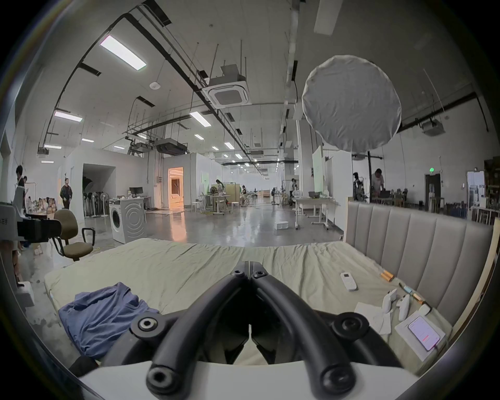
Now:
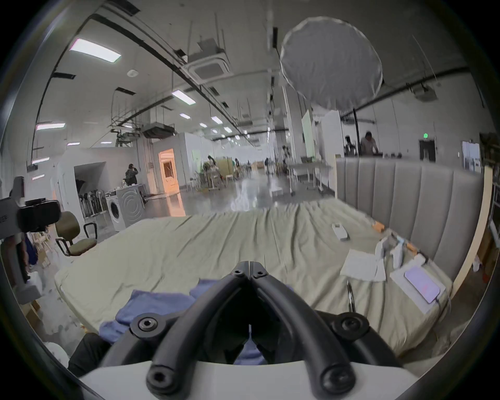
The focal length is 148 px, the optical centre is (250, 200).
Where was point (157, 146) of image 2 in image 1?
[168, 161]
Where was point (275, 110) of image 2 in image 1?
[287, 142]
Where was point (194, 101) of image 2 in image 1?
[209, 124]
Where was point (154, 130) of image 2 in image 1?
[167, 145]
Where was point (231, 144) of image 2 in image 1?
[240, 171]
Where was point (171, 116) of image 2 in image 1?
[185, 134]
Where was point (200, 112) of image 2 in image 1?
[214, 135]
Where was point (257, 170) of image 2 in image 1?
[263, 199]
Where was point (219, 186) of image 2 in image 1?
[224, 212]
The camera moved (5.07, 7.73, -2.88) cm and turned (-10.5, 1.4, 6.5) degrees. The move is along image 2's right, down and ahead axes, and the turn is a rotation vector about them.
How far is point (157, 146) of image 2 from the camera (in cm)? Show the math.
Match in image 1: (168, 161)
Lens distortion: too large to triangulate
Estimated depth ≈ 673.7 cm
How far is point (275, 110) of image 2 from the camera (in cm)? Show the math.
Match in image 1: (287, 142)
Lens distortion: too large to triangulate
Estimated depth ≈ 682.7 cm
